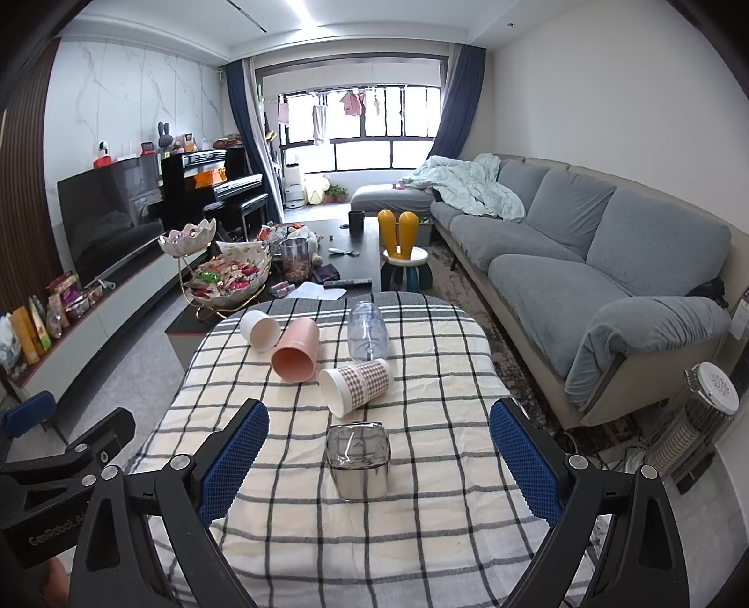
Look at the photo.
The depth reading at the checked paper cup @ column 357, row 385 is 38.8 centimeters.
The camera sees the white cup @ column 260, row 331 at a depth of 51.3 centimeters.
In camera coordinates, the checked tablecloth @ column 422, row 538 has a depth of 25.2 centimeters.
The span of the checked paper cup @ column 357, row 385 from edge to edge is 6.3 centimeters.
